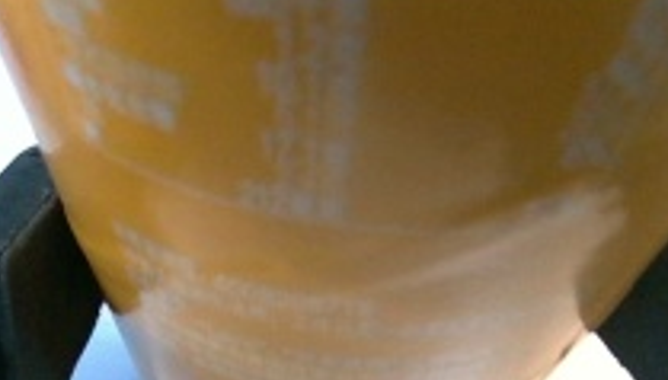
Input: Say which is more distant from the camera: point <158, 285> or point <631, 27>.
Output: Point <158, 285>.
Input: If I'm looking through this camera, how far away is the orange can at <369, 103>? Say it as you would aloud.
Output: Four centimetres.
Input: Tell me the distance from the viewpoint to point <445, 346>. Say it as you would aloud.
Output: Seven centimetres.
Input: What is the depth value of point <7, 304>? Say it as you would aloud.
Output: Seven centimetres.
Input: how far away is point <20, 368> from the camera in this shot
Say it as you would aloud.
Output: Seven centimetres.
Input: Measure the straight-line distance from point <631, 27> to point <158, 285>. Say it as you would aloud.
Output: Five centimetres.
